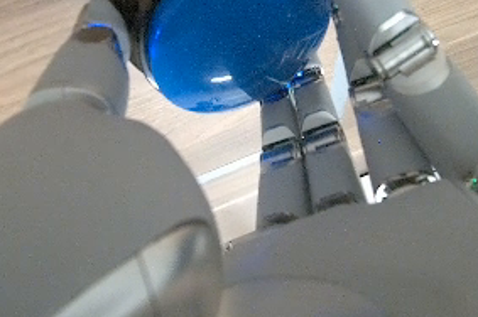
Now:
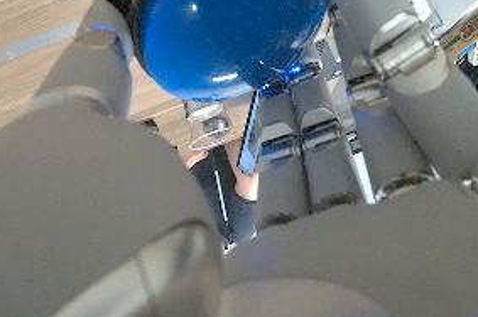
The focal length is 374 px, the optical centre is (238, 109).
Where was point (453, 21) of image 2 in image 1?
hidden
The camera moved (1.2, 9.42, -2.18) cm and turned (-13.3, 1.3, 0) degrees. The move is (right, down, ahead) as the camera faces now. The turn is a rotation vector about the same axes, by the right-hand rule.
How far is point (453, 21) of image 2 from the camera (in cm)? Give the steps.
In image 1: hidden, so can't triangulate
Estimated depth ≈ 164.2 cm
